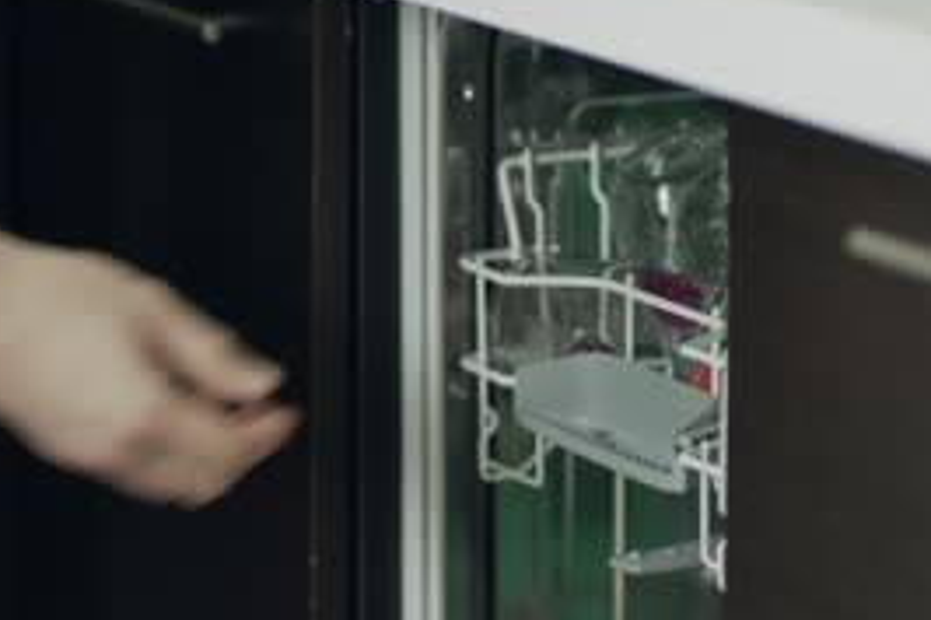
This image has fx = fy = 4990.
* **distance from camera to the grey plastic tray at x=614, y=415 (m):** 2.6
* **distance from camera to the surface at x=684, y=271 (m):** 2.6
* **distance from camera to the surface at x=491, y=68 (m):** 2.7
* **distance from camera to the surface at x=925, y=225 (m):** 2.2
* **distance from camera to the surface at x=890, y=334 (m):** 2.2
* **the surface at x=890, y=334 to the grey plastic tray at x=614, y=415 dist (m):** 0.4
